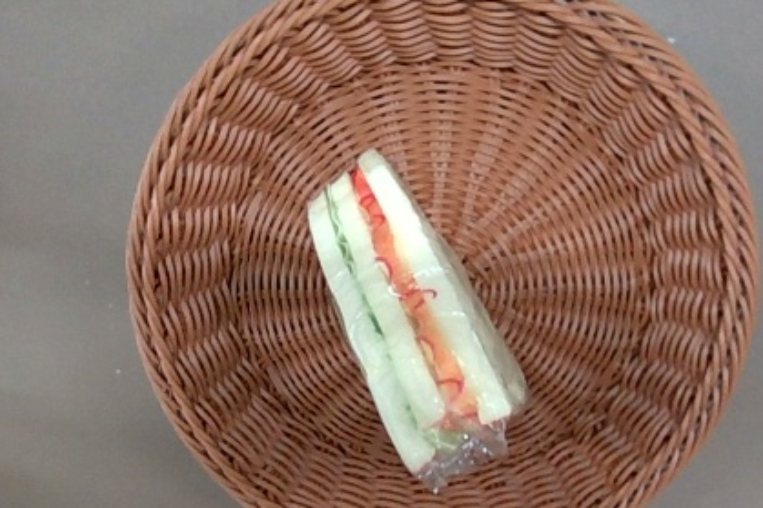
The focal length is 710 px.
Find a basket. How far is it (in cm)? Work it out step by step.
Location: (632, 126)
Opposite edges: (128, 265), (756, 265)
Size in pixels = 756 - 128 = 628 px
True size ≈ 28.7 cm
Depth = focal length * true size / size in pixels = 710 * 28.7 / 628 = 32.4 cm
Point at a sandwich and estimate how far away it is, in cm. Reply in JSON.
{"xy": [412, 312], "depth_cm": 28.3}
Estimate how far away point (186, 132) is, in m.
0.308
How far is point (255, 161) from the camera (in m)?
0.352
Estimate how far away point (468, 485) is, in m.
0.393
